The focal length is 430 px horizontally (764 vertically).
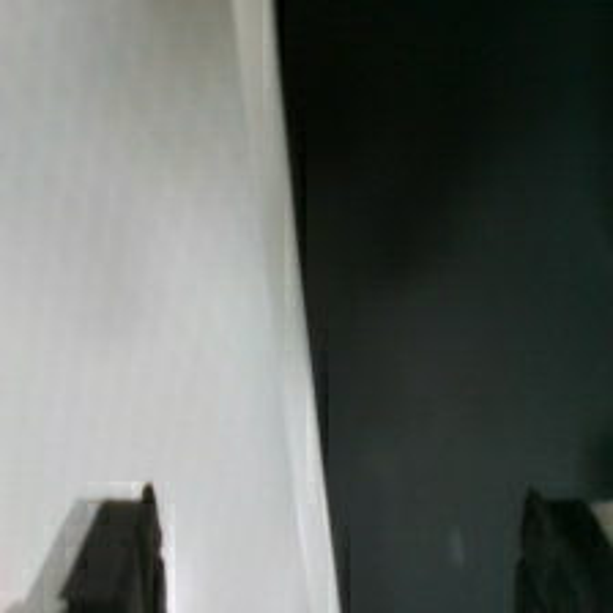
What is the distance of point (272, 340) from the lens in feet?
0.390

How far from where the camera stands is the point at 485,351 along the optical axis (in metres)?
0.127

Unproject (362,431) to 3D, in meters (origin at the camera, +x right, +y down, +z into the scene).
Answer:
(0.015, 0.022, 0.128)

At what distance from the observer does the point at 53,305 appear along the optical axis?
11.3 centimetres

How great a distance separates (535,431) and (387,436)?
46mm

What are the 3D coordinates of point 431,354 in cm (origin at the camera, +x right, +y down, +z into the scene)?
(3.5, 0.9, 12.6)

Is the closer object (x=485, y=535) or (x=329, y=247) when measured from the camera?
(x=329, y=247)

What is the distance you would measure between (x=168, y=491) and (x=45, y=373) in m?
0.037

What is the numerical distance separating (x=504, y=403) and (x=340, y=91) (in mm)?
73

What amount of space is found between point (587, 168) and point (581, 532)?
0.069m

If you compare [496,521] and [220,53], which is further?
[496,521]

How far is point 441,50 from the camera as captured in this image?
0.365ft

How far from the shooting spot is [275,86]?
108 mm

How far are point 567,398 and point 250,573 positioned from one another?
101 mm

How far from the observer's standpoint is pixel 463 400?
0.425 ft

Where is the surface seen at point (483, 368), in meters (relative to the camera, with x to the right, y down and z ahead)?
(0.051, 0.011, 0.128)

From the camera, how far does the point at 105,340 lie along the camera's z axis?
0.379ft

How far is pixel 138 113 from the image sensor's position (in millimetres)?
105

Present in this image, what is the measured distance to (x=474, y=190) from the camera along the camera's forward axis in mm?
118

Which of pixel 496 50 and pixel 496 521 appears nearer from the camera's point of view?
pixel 496 50
